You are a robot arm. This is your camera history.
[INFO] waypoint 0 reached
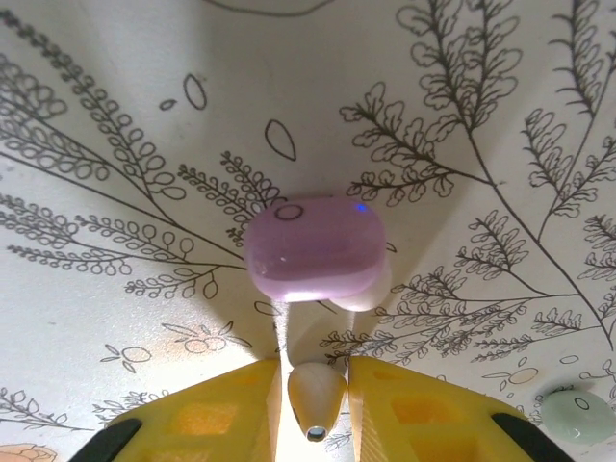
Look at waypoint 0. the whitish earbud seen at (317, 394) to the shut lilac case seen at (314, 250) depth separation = 3 centimetres.
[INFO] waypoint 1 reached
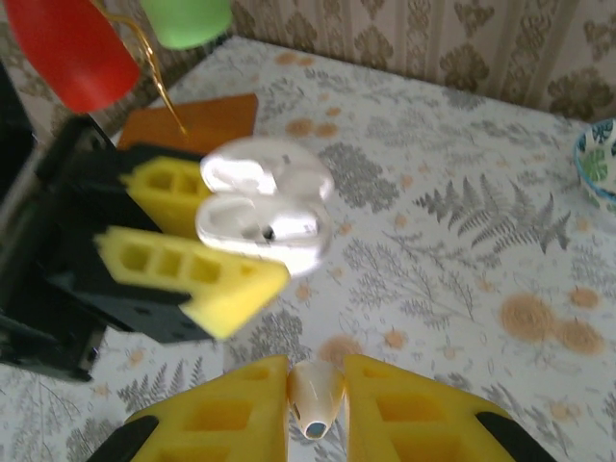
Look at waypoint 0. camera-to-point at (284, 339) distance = 8 centimetres.
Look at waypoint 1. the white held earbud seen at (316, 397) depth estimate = 8 centimetres.
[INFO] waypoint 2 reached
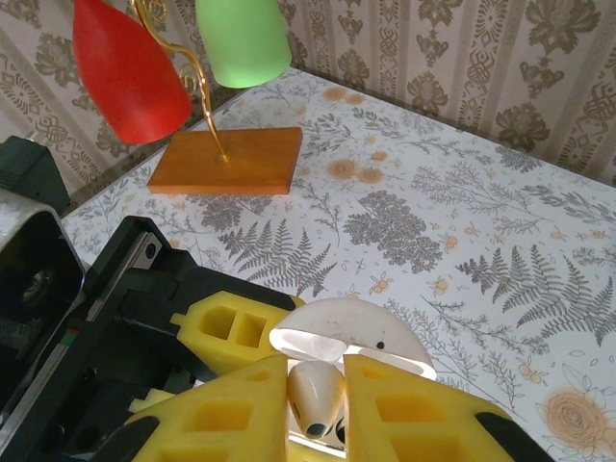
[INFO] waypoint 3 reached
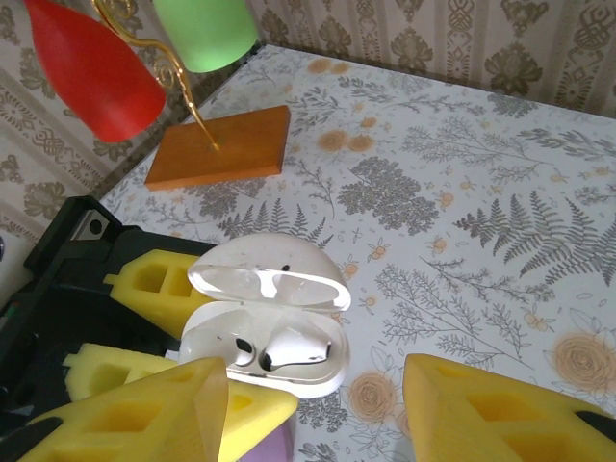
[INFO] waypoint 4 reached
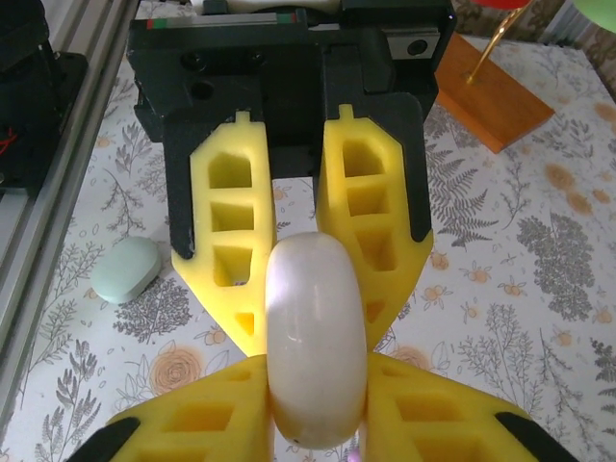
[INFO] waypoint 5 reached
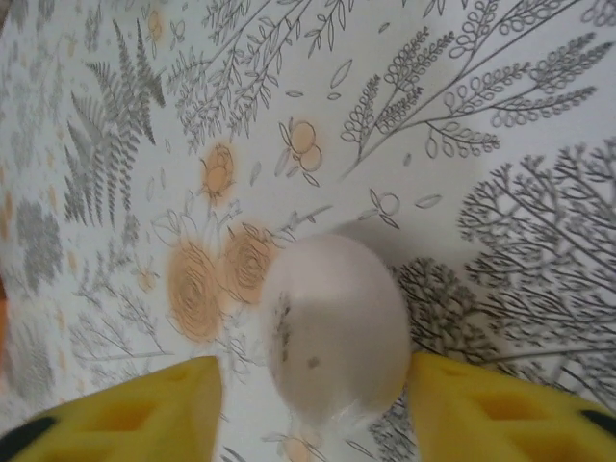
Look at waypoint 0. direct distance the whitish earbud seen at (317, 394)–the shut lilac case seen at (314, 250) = 4 centimetres.
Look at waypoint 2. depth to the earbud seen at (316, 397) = 8 centimetres.
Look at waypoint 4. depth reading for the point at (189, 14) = 53 centimetres.
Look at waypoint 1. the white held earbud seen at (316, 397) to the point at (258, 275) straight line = 6 centimetres.
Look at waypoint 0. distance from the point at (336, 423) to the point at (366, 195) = 5 centimetres.
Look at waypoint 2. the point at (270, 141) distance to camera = 56 centimetres.
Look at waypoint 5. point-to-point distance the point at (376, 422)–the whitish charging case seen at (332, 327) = 4 centimetres.
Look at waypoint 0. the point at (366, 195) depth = 6 centimetres.
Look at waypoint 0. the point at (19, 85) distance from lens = 4 centimetres.
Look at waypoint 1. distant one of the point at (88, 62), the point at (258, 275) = The point at (88, 62).
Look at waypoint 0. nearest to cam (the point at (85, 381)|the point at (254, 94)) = The point at (254, 94).
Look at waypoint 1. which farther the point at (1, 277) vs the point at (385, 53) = The point at (385, 53).
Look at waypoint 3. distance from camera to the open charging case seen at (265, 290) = 11 centimetres.
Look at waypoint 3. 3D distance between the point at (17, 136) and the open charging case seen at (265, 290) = 62 centimetres.
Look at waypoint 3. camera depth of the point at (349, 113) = 54 centimetres.
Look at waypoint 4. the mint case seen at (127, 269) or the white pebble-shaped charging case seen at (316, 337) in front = The white pebble-shaped charging case.
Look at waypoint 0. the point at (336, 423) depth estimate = 8 centimetres.
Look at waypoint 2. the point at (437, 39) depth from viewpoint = 49 centimetres.
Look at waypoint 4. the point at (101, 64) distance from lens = 46 centimetres.
